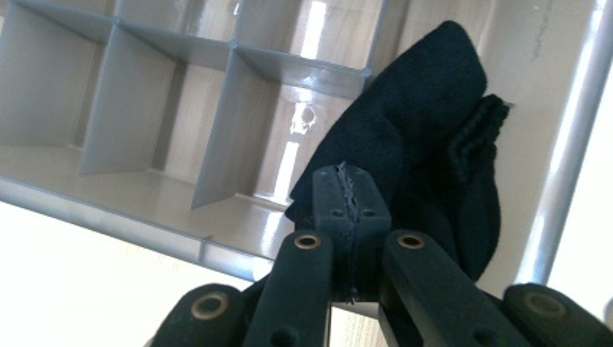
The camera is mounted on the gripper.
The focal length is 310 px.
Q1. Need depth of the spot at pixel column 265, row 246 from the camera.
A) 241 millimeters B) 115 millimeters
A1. B

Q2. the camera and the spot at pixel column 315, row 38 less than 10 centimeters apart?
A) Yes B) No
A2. B

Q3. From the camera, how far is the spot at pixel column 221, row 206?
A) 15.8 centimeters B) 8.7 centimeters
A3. A

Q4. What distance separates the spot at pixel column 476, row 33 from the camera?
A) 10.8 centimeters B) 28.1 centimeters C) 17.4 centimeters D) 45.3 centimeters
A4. C

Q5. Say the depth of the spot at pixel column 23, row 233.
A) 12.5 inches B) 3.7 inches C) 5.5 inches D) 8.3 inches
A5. D

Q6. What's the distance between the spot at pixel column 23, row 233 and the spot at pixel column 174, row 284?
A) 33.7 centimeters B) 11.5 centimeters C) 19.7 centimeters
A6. B

